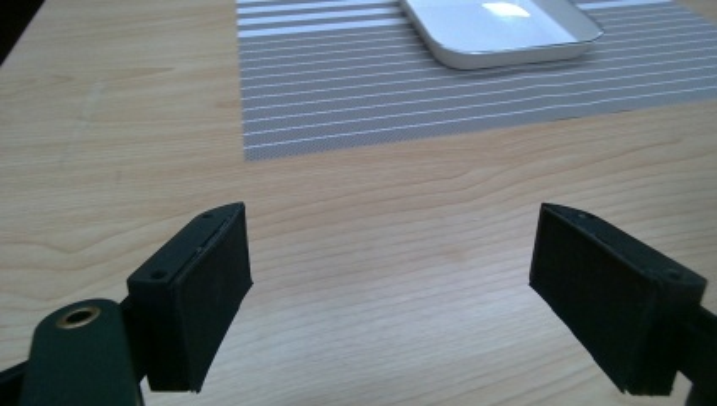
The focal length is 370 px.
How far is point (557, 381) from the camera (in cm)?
15.5
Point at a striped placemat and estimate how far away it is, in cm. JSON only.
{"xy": [347, 87], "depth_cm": 27.4}
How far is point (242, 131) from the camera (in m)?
0.24
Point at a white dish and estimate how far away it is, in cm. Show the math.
Position in the image: (479, 32)
Edge pixels: (421, 34), (601, 34)
Apparent size = 601 - 421 = 180 px
Real size: about 15.0 cm
Distance = focal length * real size / apparent size = 370 * 15.0 / 180 = 30.8 cm
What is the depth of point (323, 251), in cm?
18.9
